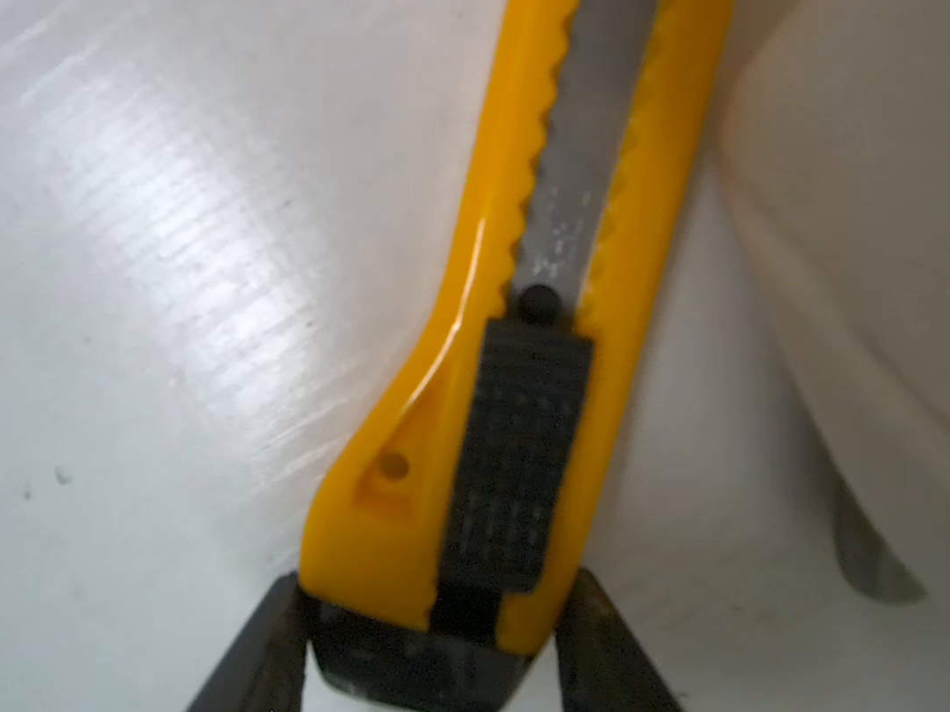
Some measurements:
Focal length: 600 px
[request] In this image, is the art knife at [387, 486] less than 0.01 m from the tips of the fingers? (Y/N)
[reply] N.
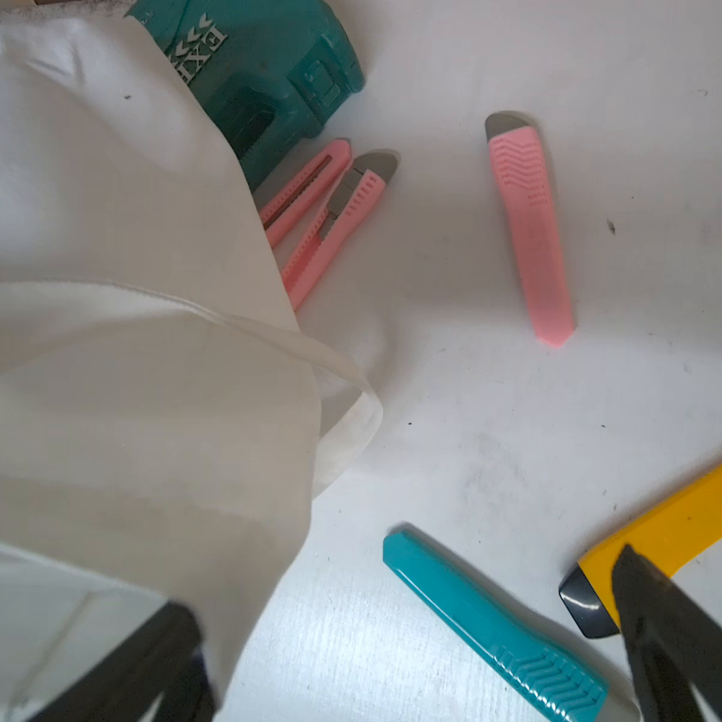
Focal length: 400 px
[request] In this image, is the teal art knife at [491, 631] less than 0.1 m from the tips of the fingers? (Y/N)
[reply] N.
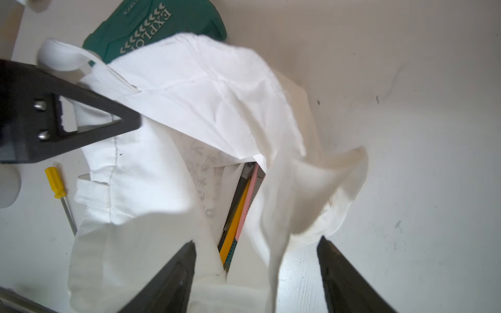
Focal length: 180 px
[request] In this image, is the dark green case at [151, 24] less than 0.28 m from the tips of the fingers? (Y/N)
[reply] N.
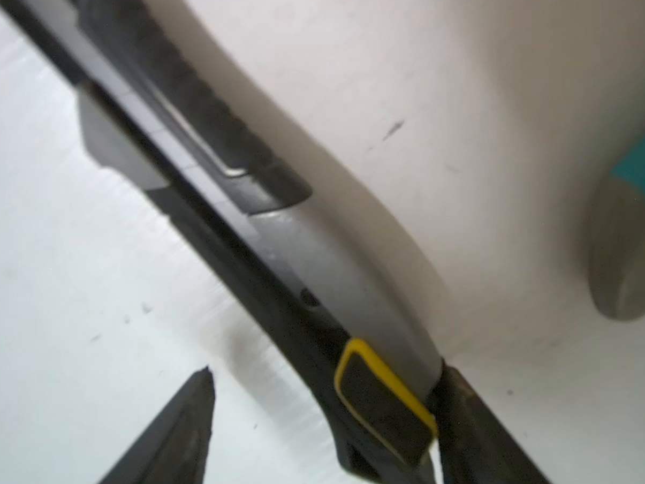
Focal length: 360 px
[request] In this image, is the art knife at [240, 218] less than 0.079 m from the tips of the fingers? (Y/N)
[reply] Y.
